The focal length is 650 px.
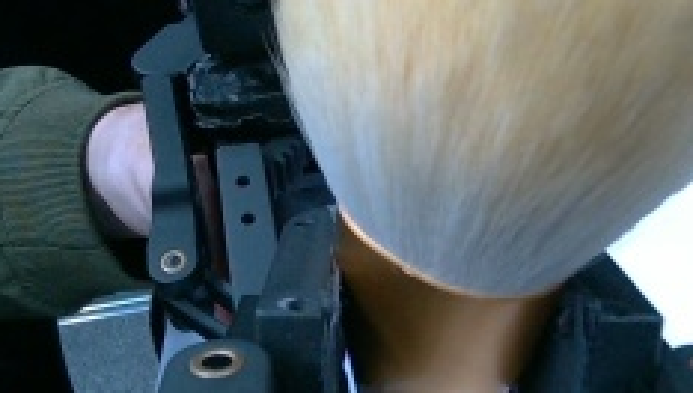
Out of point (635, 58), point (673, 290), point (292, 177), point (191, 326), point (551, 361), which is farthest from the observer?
point (673, 290)

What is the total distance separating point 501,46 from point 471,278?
2.6 cm

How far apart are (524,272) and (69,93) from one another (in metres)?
0.21

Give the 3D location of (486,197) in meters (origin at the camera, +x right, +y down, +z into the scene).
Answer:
(0.013, 0.000, 0.061)

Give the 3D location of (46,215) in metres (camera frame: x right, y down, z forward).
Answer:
(-0.105, 0.007, 0.228)

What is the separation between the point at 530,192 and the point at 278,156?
0.10 metres

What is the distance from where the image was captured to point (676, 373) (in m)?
0.07

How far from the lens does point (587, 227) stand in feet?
0.21

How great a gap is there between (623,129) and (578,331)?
2.7cm

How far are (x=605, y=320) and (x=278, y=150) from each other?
0.310ft

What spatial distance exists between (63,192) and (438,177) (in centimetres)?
19.5

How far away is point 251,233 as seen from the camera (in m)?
0.13

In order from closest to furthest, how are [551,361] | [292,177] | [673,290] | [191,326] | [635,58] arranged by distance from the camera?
[635,58] < [551,361] < [191,326] < [292,177] < [673,290]

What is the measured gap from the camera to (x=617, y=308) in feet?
0.23

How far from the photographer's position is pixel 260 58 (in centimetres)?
15.5

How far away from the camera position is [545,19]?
0.170 ft

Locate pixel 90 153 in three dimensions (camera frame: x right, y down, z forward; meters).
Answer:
(-0.088, -0.015, 0.225)

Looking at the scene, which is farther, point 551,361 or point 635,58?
point 551,361

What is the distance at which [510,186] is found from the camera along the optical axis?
60 mm

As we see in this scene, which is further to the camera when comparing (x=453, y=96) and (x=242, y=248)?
(x=242, y=248)

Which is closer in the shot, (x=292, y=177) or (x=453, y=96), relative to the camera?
(x=453, y=96)

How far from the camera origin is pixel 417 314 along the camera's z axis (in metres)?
0.07

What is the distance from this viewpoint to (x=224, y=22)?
5.93 inches
